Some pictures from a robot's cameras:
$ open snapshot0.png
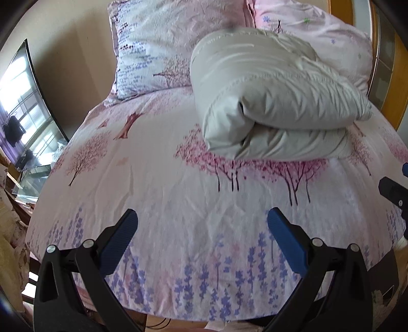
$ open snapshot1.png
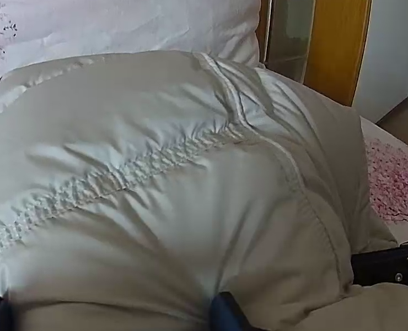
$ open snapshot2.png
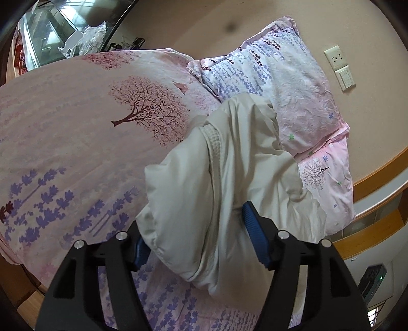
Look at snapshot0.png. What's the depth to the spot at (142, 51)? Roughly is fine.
339 mm
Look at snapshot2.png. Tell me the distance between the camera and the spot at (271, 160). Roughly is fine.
151 mm
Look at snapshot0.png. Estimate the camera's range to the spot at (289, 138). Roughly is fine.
151 mm
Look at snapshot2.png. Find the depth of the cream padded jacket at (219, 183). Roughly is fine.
114 mm
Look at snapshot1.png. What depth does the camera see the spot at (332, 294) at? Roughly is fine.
128 mm
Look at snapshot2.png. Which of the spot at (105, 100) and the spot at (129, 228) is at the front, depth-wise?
the spot at (129, 228)
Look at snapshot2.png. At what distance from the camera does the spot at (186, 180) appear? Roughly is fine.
98 mm
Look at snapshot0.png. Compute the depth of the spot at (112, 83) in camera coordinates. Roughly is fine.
511 mm
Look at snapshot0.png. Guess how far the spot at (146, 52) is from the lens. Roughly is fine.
339 mm
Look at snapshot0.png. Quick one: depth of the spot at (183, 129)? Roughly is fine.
271 mm
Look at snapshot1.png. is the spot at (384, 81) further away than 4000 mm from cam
no
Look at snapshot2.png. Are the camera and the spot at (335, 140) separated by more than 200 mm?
yes
